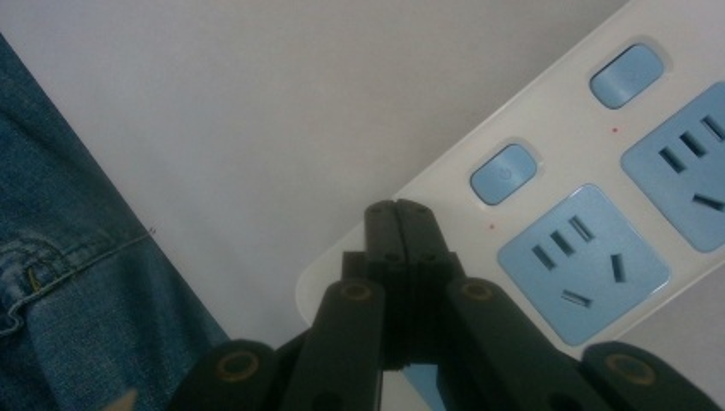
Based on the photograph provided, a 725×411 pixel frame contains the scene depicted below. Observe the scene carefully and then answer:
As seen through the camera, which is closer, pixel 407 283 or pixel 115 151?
pixel 407 283

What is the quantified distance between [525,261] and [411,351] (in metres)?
0.046

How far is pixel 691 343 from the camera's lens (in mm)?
125

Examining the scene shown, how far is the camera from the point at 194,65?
0.150 metres

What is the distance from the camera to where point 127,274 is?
192mm

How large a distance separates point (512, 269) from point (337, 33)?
10.5cm

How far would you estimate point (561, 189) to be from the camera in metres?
0.103

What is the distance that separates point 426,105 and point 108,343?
0.185m

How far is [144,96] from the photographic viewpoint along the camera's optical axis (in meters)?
0.153

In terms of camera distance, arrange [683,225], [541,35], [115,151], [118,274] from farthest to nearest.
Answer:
1. [118,274]
2. [115,151]
3. [541,35]
4. [683,225]

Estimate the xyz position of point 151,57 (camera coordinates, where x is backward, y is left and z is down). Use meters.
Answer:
(-0.153, 0.087, -0.061)

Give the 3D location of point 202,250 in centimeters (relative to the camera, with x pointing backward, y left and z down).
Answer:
(-15.0, 6.4, 1.8)

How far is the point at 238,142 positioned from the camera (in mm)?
148

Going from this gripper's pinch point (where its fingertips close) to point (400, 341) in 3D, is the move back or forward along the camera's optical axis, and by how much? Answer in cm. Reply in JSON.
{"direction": "back", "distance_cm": 3.3}

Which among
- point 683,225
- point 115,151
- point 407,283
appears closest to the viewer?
point 407,283

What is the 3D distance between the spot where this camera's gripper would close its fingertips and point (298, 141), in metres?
0.056

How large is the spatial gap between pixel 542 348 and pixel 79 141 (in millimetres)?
185

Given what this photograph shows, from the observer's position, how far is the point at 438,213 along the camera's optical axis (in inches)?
4.27

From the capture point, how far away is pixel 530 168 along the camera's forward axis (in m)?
0.104

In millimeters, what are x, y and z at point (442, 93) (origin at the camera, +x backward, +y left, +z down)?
(-137, -29, -41)

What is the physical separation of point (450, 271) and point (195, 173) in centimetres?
11.6

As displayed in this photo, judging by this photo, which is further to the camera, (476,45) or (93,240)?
(93,240)

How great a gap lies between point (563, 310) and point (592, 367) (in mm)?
55

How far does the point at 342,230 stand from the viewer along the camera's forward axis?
142 mm

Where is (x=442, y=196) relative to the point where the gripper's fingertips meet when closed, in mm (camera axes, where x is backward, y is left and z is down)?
(4, -14, -9)

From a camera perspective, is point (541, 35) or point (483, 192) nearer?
point (483, 192)

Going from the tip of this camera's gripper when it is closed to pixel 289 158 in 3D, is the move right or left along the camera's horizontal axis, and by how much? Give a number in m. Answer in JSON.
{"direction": "left", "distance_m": 0.037}
